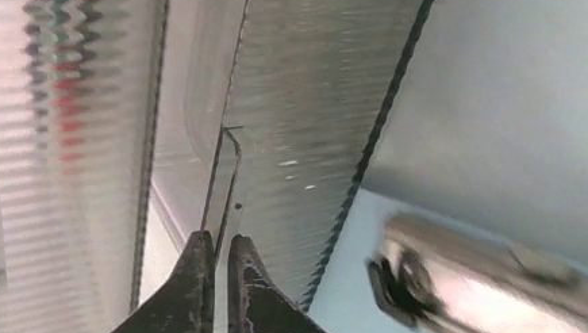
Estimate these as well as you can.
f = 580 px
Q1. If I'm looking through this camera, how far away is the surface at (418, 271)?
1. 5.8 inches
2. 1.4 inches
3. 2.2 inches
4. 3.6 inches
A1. 1.

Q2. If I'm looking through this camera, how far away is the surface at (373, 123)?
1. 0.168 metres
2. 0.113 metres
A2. 1.

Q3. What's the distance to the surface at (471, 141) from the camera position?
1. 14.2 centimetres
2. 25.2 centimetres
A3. 1.

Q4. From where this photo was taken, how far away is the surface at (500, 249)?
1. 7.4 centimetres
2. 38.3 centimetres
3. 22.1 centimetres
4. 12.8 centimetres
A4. 4.

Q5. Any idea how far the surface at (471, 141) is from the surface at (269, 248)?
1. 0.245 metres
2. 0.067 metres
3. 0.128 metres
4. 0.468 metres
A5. 2.

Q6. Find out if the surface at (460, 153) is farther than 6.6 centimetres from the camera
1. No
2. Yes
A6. 2.

